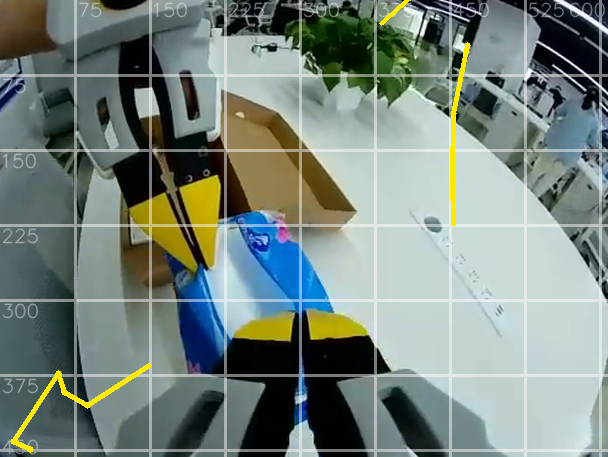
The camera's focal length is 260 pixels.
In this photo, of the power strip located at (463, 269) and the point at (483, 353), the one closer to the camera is the point at (483, 353).
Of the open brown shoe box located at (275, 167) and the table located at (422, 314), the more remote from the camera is the open brown shoe box.
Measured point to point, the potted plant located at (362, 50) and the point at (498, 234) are 53.6cm apart.
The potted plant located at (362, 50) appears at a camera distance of 49.7cm.
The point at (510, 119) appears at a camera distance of 194.5cm.
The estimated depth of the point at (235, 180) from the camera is 32.1cm.
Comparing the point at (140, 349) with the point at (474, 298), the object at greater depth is the point at (474, 298).
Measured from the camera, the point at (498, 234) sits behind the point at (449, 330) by 14.6cm.
